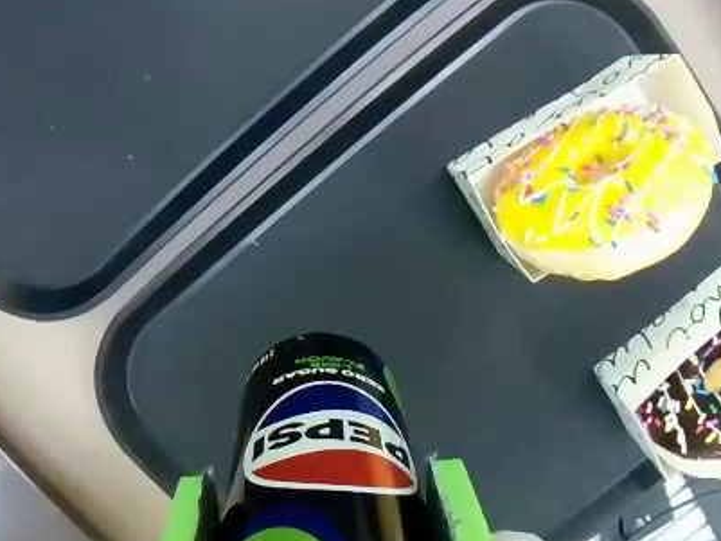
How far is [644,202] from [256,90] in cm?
17.5

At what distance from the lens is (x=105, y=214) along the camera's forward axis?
30.1 centimetres

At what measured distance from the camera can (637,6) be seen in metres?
0.28

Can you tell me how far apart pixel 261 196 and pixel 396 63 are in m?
0.09

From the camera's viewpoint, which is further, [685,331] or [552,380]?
[552,380]

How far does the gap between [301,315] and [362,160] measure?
0.08 m

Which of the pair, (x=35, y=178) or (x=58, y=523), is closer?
(x=35, y=178)

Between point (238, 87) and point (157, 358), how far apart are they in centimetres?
14.2

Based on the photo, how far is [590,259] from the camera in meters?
0.23

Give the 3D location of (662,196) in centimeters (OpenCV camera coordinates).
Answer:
(11.0, -2.7, 21.9)

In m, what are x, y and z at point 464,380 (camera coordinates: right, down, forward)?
(0.054, 0.056, 0.329)

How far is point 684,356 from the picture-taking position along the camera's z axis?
0.28 metres

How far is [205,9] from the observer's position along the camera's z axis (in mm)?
280

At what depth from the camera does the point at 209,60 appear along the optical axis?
0.939ft

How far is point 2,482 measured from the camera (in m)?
0.33

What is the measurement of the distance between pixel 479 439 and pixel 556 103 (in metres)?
0.18

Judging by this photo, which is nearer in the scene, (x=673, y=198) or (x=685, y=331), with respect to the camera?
(x=673, y=198)

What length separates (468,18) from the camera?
0.29 meters

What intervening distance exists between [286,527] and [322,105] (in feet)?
0.67

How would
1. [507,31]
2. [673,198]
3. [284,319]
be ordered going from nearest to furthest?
[673,198]
[507,31]
[284,319]

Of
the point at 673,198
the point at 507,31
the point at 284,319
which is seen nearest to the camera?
the point at 673,198

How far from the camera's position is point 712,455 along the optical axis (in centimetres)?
25.3

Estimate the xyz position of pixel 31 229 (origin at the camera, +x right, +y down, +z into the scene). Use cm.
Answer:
(-16.6, -2.3, 30.1)
